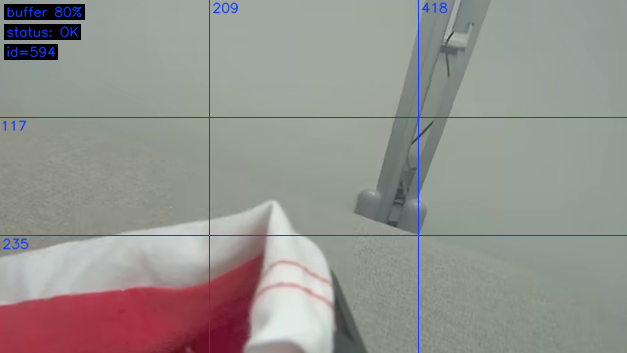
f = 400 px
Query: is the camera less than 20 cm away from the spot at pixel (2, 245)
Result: no
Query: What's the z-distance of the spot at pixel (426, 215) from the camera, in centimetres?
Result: 67.0 cm
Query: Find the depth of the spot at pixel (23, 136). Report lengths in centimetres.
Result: 42.7 cm
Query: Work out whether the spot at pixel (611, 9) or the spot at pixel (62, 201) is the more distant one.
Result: the spot at pixel (611, 9)
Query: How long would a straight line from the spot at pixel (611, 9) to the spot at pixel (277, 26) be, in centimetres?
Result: 40.6 cm
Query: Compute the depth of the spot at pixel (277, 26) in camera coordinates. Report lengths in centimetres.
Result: 60.8 cm
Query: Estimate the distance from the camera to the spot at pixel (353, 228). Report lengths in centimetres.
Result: 36.8 cm
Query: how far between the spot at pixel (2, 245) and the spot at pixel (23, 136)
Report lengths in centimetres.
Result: 20.7 cm
